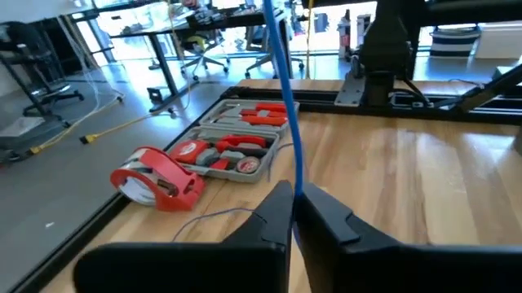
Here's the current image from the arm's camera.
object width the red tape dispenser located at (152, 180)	0.122 m.
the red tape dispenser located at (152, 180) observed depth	0.386 m.
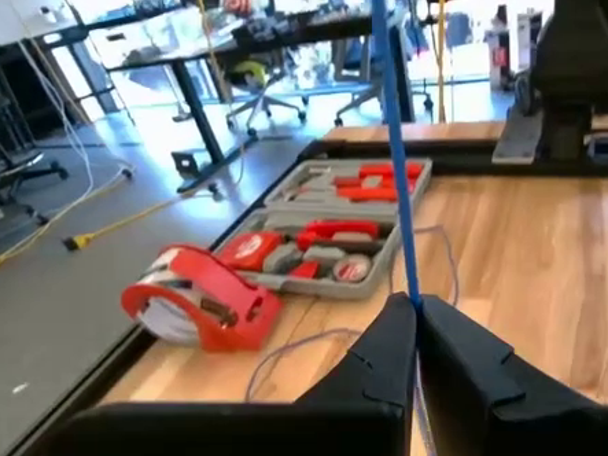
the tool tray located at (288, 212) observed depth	0.557 m.
